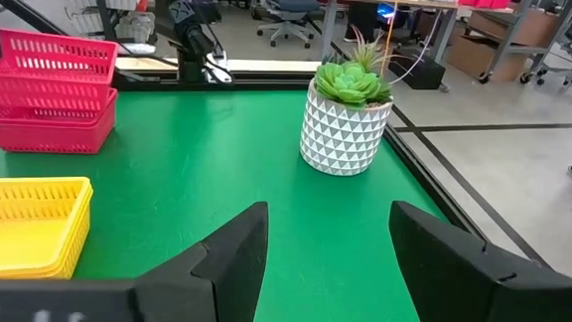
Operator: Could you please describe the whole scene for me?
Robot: A green work surface holds a potted succulent with a grey and white triangle pattern on its pot, along with pink and yellow plastic baskets on the left. Two dark gripper fingers reach in from the bottom of the view. Behind the surface is a room with a pale floor, an office chair, desks and cardboard boxes.
Operator: Which is the closer of the two, pixel (x=64, y=111) or pixel (x=323, y=258)? Reply in plain English.
Robot: The nearer one is pixel (x=323, y=258).
Operator: Identify whichever of pixel (x=259, y=319) and pixel (x=452, y=7) lies farther from the camera. Reply in plain English.
Robot: Pixel (x=452, y=7) is further.
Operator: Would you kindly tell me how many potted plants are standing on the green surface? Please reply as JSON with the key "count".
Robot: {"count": 1}
Operator: does the white plant pot at (x=347, y=112) exceed 0.3 metres in distance from the camera
(Y/N)
Robot: Y
Operator: Camera distance of pixel (x=225, y=194)? Reply in plain English.
Robot: I'd estimate 0.454 metres.
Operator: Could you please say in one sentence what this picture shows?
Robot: The picture shows a robot gripper's view of a green tabletop with a potted succulent and some colourful plastic baskets, in a workshop or office-like room.
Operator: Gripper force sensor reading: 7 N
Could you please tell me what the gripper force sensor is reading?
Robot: 7 N
